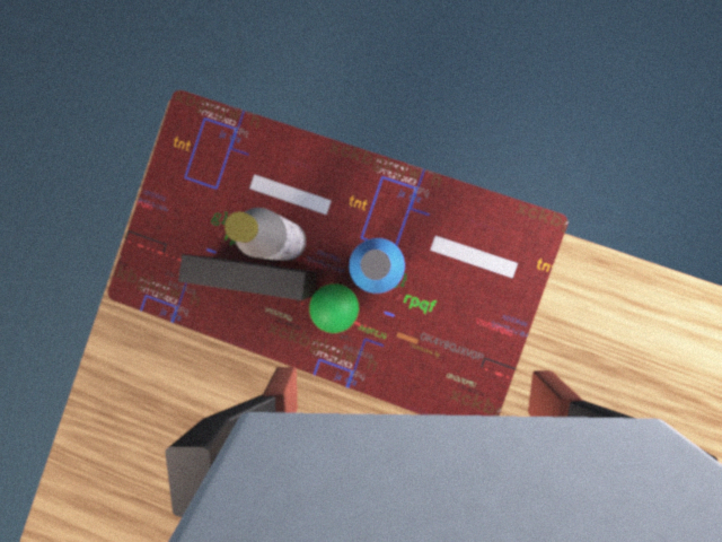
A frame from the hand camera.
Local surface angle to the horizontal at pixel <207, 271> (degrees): 0°
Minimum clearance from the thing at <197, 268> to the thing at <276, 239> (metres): 0.01 m
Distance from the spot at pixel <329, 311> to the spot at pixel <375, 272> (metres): 0.13 m
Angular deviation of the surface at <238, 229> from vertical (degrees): 90°
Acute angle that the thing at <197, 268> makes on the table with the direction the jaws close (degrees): 8°
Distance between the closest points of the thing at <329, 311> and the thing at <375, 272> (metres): 0.02 m
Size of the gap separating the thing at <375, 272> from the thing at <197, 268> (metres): 0.06 m
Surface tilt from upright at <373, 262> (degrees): 90°
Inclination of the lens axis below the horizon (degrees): 86°
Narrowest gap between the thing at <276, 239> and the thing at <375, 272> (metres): 0.08 m
